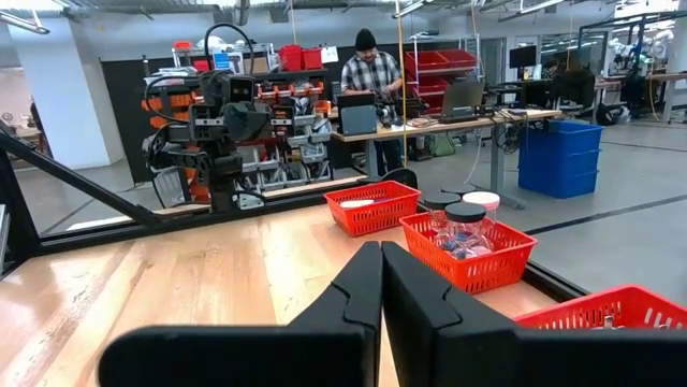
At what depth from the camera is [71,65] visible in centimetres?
422.7

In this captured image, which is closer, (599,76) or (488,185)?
(488,185)

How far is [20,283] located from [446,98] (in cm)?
269.3

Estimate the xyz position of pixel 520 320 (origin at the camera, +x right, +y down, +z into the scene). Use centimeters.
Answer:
(13.9, 9.9, 27.6)

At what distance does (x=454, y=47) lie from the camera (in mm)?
4713

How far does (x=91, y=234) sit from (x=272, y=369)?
0.821 m

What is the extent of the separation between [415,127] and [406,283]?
2441mm

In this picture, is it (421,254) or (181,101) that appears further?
(181,101)

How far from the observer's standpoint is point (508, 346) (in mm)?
37

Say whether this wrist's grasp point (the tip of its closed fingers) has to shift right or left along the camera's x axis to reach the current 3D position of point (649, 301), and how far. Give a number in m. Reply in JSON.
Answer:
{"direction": "right", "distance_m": 0.245}

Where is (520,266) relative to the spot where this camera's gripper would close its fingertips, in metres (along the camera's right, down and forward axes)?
(0.195, 0.064, 0.302)

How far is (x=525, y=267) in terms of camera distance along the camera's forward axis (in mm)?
419

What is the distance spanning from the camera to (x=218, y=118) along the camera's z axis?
2.005 feet

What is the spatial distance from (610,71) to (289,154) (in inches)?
179.73

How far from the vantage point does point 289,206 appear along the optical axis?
771 mm

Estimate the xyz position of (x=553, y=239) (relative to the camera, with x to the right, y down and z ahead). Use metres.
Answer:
(1.310, 0.269, 2.189)

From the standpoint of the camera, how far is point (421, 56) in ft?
14.203

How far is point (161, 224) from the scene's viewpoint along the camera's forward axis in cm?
70.7

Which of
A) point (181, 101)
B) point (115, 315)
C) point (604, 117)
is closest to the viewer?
point (115, 315)

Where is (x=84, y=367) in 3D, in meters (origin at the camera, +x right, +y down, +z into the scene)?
(-0.271, 0.176, 0.358)

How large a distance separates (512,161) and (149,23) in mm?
4694

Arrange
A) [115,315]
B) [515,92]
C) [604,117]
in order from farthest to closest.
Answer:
1. [604,117]
2. [515,92]
3. [115,315]

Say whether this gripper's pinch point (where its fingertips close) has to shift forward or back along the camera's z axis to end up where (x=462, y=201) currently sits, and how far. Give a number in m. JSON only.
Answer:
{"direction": "forward", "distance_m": 0.316}

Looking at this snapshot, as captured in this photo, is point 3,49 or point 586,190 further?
point 3,49

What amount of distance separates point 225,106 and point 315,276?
1.006 ft

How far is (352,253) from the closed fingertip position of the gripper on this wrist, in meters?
0.441

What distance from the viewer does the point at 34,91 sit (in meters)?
4.202
